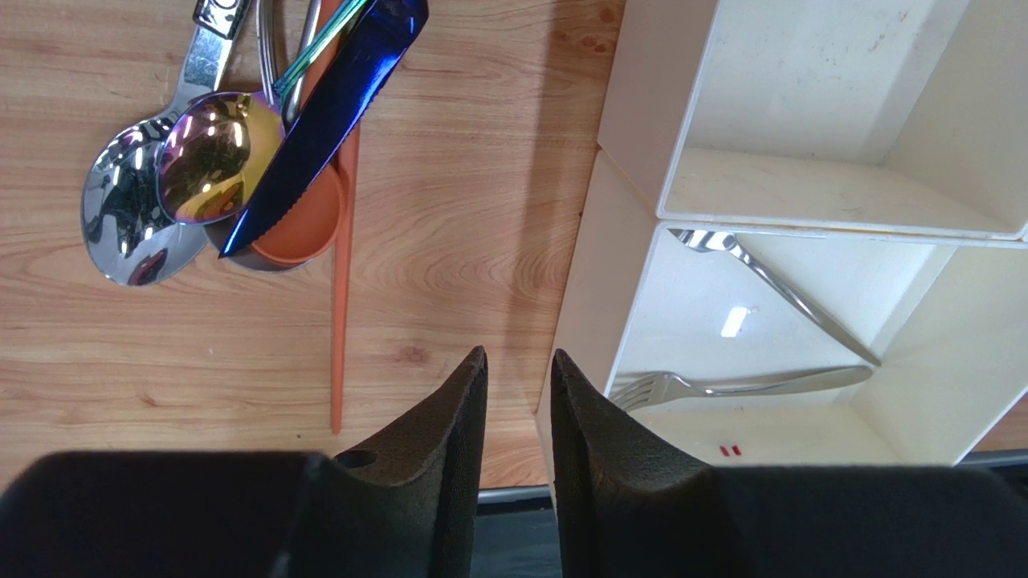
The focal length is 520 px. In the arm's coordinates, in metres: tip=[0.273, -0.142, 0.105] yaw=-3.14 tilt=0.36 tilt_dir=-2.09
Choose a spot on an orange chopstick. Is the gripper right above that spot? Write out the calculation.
Orange chopstick: pixel (343, 301)
Going straight down, the gripper lands at: (479, 218)
Gap right in the image: about -0.064 m
Gap up in the image: about -0.037 m
Image right, in the arm's axes = (cos(yaw), sin(yaw)) = (cos(-3.14), sin(-3.14)) = (-1.000, -0.002)
Image up, in the arm's axes = (-sin(yaw), cos(yaw)) = (0.002, -1.000)
Move = gap right * image right + gap up * image up = -0.064 * (-1.000, -0.002) + (-0.037) * (0.002, -1.000) = (0.064, 0.037) m
New position = tip + move = (0.273, -0.142) + (0.064, 0.037) = (0.337, -0.105) m
Distance to move = sqrt(0.064^2 + 0.037^2) = 0.074 m
Lined up (within 0.02 m)? 0.074 >= 0.02, so no
